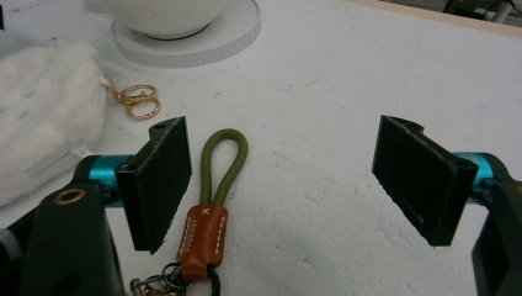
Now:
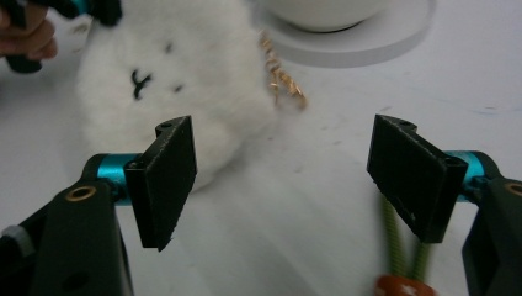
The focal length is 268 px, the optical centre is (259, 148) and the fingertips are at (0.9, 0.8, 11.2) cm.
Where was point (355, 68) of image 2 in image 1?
[200, 66]
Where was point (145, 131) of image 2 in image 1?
out of view
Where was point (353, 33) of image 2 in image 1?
[198, 38]
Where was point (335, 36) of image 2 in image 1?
[183, 41]
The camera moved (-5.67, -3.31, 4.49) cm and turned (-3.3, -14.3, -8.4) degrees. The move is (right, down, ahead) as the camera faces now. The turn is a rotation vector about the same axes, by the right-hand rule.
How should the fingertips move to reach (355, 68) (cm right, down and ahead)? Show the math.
Match in image 1: (200, 66)
Lens distortion: small
Without the rotation = (200, 66) rotated by (3.3, 14.3, 8.4) degrees = (281, 47)
Disparity in x = 281 - 355 = -74 px
Pixels from centre = 281 - 259 = 22 px
Depth = (focal length * move right - pixels from centre * move ahead) / disparity = (268 * (-5.67) - 22 * 4.49) / (-74) = (-1519.56 - 98.78) / (-74) = -1618.34 / (-74) = 21.9 cm
Right of the camera = (x - centre x) * depth / focal length = (355 - 259) * 21.9 / 268 = 7.8 cm
Down from the camera = (y - centre y) * depth / focal length = (68 - 148) * 21.9 / 268 = -6.5 cm
From the fingertips = (right, down, depth) - fingertips = (7.8, -6.5, 21.9) - (0.9, 0.8, 11.2) = (6.9, -7.3, 10.7) cm
Would the fingertips close on that exact spot? no
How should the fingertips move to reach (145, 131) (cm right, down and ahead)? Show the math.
Match in image 1: out of view, so can't triangulate
Depth by eye ≈ 18.3 cm
Right of the camera = (x - centre x) * depth / focal length = (145 - 259) * 18.3 / 268 = -7.8 cm
Down from the camera = (y - centre y) * depth / focal length = (131 - 148) * 18.3 / 268 = -1.2 cm
From the fingertips = (right, down, depth) - fingertips = (-7.8, -1.2, 18.3) - (0.9, 0.8, 11.2) = (-8.7, -2.0, 7.1) cm
Would the fingertips close on that exact spot? no
